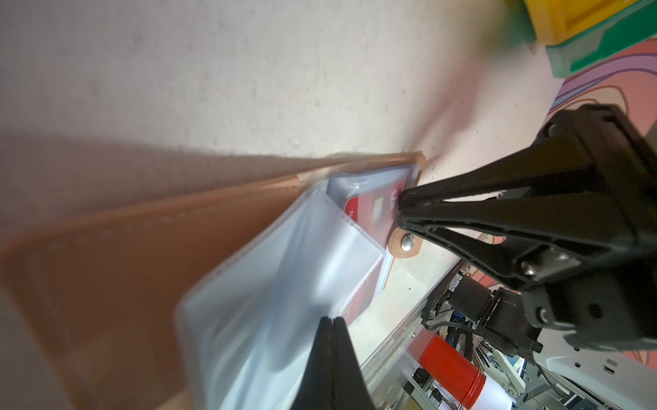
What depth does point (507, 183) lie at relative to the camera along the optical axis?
0.359 feet

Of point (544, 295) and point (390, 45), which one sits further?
point (544, 295)

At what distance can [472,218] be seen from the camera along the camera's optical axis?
0.107 meters

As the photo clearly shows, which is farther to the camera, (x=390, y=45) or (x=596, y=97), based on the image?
(x=596, y=97)

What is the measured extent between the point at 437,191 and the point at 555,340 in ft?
1.191

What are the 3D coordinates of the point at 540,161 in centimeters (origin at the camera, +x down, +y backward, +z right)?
(-1.8, -10.6, 9.7)

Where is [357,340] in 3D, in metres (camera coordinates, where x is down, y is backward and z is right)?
(0.120, -0.213, 0.025)

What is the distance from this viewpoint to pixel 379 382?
0.377 m

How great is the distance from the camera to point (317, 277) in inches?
3.40

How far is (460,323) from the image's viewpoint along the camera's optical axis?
0.446m

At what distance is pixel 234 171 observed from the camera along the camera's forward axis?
0.204ft

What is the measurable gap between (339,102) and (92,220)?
0.067 meters

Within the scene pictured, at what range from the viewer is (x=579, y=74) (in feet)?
1.573

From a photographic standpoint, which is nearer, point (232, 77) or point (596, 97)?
point (232, 77)

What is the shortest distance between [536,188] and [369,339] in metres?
0.202

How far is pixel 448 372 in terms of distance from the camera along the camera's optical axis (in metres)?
0.679

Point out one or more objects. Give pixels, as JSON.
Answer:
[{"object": "clear sleeve page", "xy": [284, 284]}]

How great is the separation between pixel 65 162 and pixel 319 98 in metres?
0.056
